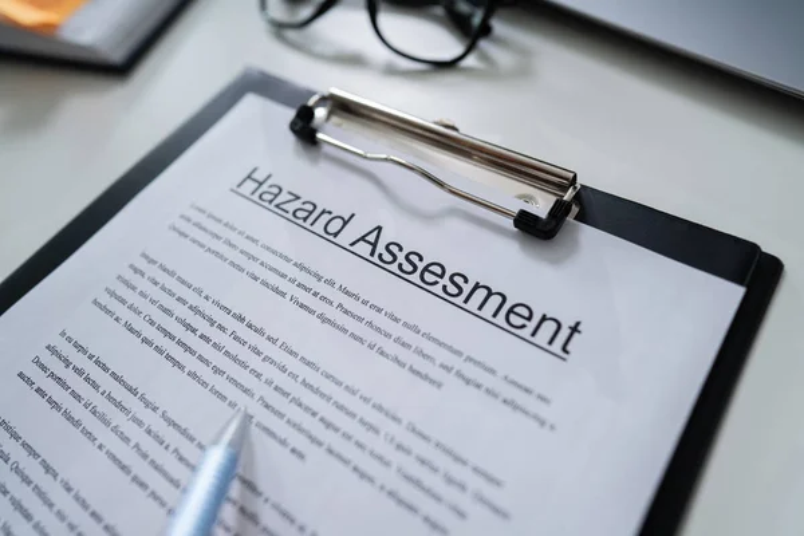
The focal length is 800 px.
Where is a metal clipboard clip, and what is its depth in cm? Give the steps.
Position in the image: (454, 148)
Edges: (302, 105), (578, 207)
Size in the image = √((578 − 302)² + (207 − 105)²) = 294 px
Physical size ≈ 11.0 cm
Depth = focal length × physical size / size in the image = 800 × 11.0 / 294 = 29.9 cm
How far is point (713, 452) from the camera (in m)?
0.239
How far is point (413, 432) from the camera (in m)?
0.244
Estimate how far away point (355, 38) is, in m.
0.372
